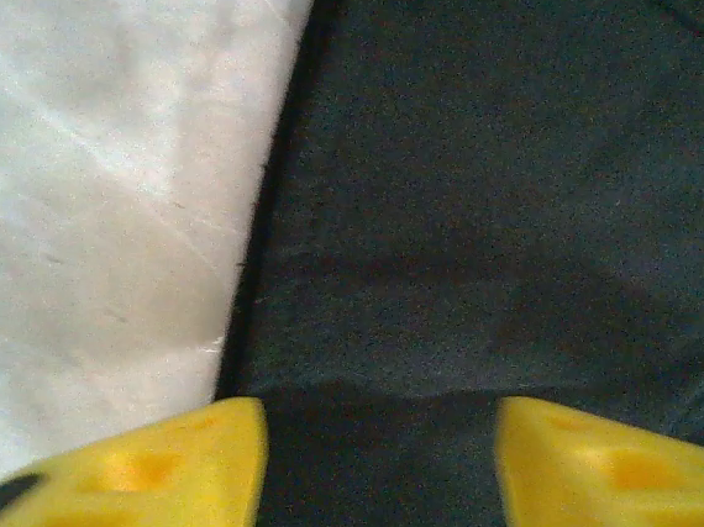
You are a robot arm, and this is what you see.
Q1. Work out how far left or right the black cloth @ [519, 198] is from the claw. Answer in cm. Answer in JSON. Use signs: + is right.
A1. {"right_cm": 3.3}

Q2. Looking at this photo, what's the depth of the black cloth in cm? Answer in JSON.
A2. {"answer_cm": 11.5}

